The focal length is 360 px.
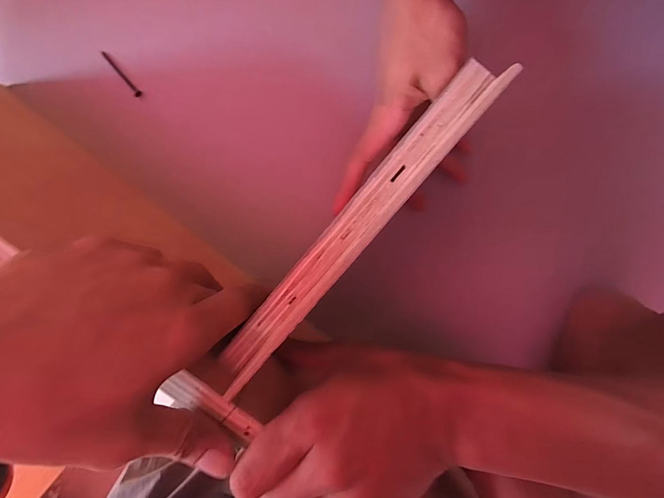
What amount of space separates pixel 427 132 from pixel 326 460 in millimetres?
177

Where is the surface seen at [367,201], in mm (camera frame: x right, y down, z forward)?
(19, -26, 196)

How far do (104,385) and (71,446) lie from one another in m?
0.025

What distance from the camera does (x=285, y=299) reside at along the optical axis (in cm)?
20.5

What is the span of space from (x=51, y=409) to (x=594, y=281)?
0.475 metres

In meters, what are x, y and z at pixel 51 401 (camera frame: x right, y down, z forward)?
(-0.102, 0.056, 0.130)

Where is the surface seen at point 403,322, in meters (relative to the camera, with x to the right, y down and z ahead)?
(0.112, 0.116, 0.560)

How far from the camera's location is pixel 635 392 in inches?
12.06

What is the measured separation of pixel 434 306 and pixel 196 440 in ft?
1.402

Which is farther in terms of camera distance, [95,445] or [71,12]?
[71,12]

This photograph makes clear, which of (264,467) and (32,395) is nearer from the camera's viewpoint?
(32,395)

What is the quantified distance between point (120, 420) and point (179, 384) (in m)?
0.041

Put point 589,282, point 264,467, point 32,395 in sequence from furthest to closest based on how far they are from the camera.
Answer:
point 589,282
point 264,467
point 32,395

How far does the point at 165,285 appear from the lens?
0.542 ft

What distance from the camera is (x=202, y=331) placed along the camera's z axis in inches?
6.78

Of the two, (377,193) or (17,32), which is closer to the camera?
(377,193)

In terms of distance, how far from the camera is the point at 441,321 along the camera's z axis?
522 mm

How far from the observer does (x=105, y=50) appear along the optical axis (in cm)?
32.1

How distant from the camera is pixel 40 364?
0.127 m

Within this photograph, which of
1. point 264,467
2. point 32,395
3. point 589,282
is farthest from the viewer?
point 589,282

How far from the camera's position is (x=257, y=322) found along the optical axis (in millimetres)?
208

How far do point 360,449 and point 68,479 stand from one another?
1.712 metres

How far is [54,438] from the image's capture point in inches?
5.24
